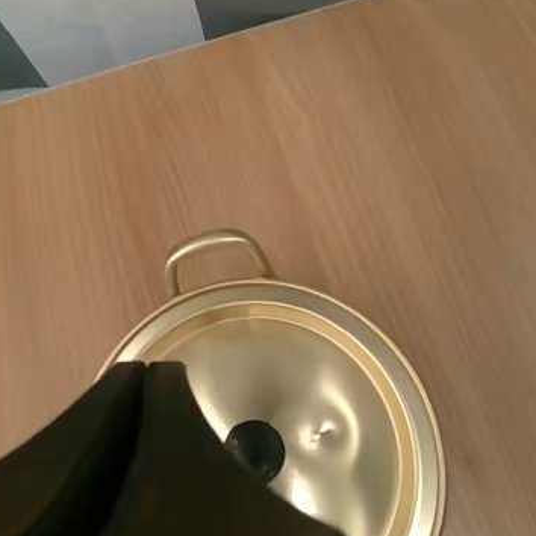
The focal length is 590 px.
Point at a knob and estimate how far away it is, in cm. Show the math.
Pixel: (253, 447)
Edges: (236, 425), (280, 469)
Apparent size = sqrt((280 - 236)^2 + (469 - 425)^2) = 62 px
Physical size: about 2.6 cm
Depth = focal length * physical size / apparent size = 590 * 2.6 / 62 = 24.7 cm
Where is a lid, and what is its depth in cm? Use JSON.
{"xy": [338, 432], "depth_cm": 29.3}
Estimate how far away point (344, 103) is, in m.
0.41
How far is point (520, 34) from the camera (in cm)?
41.3
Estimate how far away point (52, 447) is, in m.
0.08
